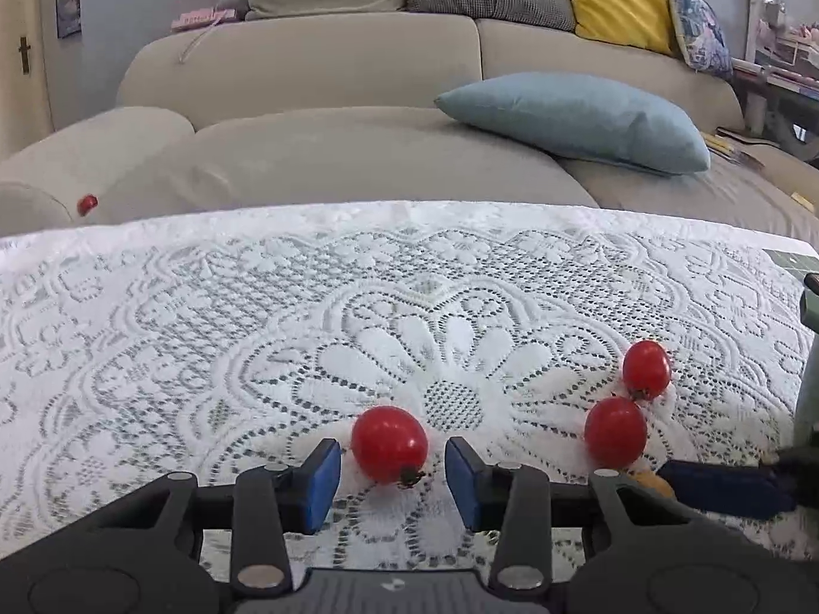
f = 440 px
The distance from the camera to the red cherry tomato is 166 mm.
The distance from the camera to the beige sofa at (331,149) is 574 mm.
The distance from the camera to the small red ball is 527 mm.
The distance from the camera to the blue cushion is 573 mm.
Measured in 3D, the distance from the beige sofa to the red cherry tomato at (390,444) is 518 mm.
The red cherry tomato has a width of 31 mm.
